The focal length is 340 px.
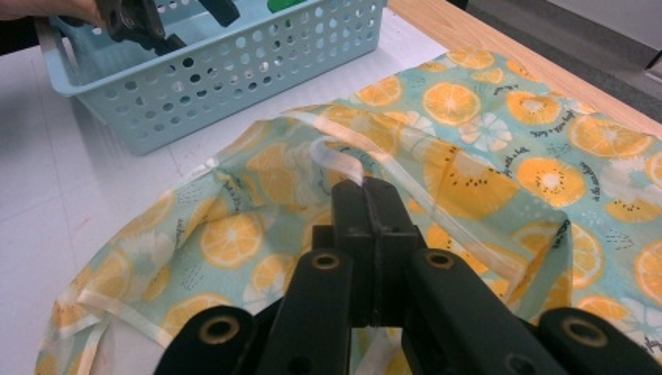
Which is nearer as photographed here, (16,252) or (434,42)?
(16,252)

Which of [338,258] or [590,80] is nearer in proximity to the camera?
[338,258]

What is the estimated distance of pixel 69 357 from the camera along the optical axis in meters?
0.203

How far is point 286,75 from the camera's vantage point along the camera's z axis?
0.323 metres

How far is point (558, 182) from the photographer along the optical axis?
0.254 meters

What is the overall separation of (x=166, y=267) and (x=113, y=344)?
54 mm

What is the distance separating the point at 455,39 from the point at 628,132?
0.693 ft

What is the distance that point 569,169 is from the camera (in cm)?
25.8

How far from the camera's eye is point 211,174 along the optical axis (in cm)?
22.9

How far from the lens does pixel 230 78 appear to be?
290mm

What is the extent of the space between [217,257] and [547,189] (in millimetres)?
245

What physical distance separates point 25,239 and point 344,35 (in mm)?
318

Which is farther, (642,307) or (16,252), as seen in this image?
(16,252)

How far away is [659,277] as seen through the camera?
0.216m

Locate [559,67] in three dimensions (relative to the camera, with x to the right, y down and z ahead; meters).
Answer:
(0.255, -0.132, 0.374)

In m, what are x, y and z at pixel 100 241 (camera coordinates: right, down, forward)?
(-0.174, 0.041, 0.256)

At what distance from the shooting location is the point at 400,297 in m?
0.081

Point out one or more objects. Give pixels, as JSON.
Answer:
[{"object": "bag", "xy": [484, 157]}]
